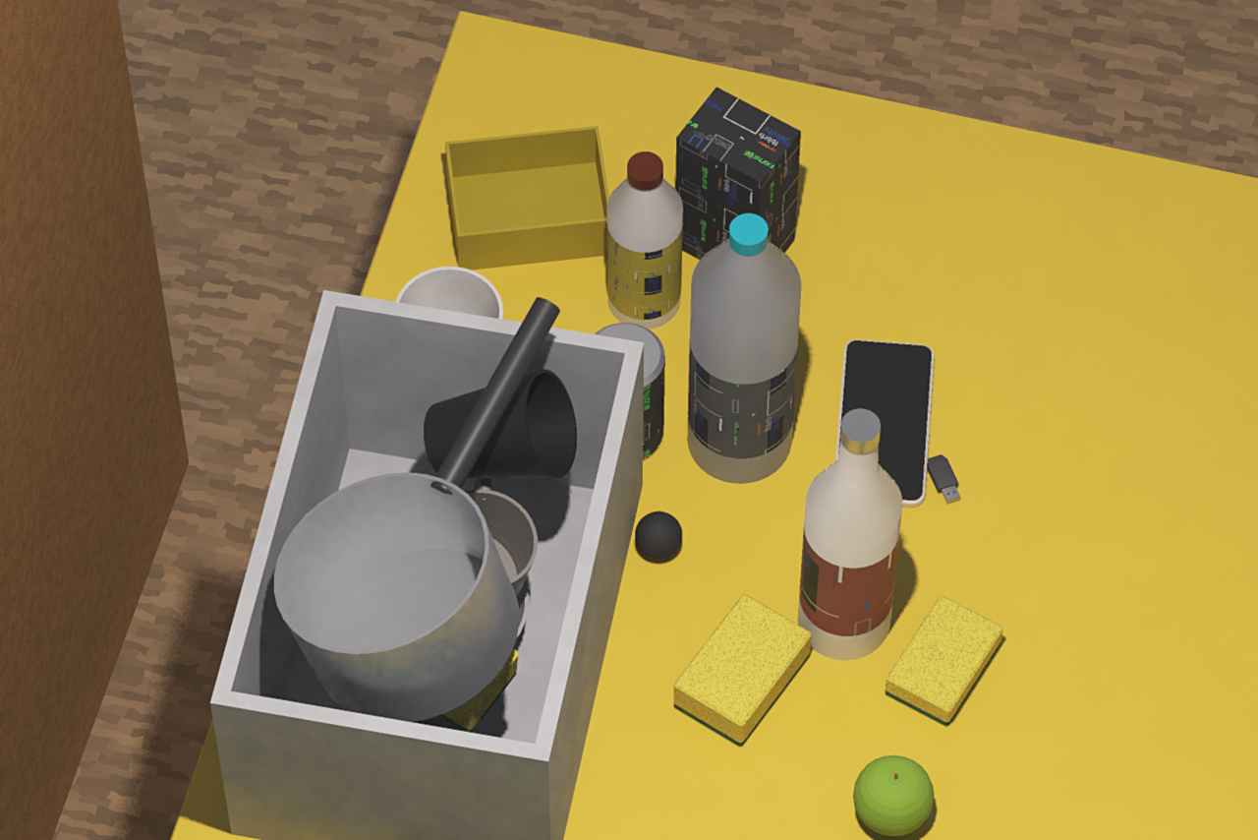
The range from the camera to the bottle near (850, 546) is 3.5 metres.
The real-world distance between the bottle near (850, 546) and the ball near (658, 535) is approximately 0.2 metres.
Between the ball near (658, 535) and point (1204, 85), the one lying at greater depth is point (1204, 85).
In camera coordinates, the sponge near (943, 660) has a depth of 3.6 metres.
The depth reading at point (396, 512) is 3.5 metres.
